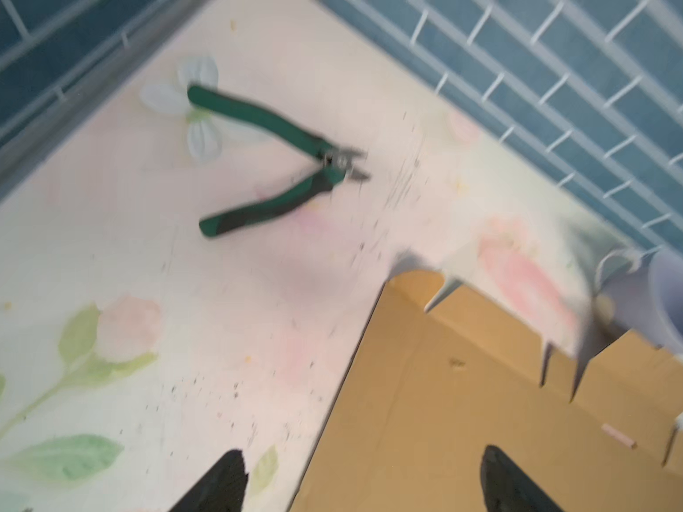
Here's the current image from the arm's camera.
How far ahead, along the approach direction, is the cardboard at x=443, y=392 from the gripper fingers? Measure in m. 0.150 metres
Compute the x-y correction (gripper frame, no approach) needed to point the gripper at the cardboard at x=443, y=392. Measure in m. right 0.079 metres, then down 0.130 metres
